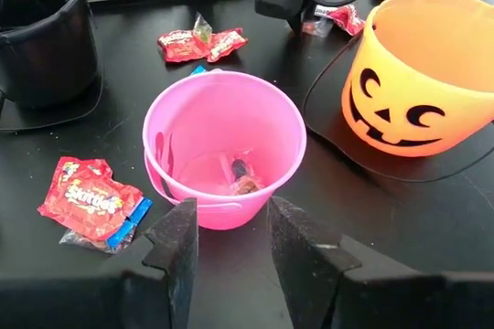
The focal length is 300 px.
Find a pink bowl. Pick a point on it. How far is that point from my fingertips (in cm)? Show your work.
Where the fingertips would meet: at (234, 213), depth ≈ 10.9 cm
Pink bowl: at (160, 119), depth ≈ 29.3 cm
Ahead = object depth - fingertip depth = 29.3 - 10.9 = 18.4 cm
Right of the fingertips ≈ -5.5 cm
Down from the fingertips ≈ -6.1 cm
Straight-line distance = √(ahead² + right² + down²) = √(18.4² + (-5.5)² + (-6.1)²) = 20.1 cm
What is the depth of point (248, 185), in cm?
34.9
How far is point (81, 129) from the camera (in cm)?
41.3
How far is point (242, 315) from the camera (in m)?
0.287
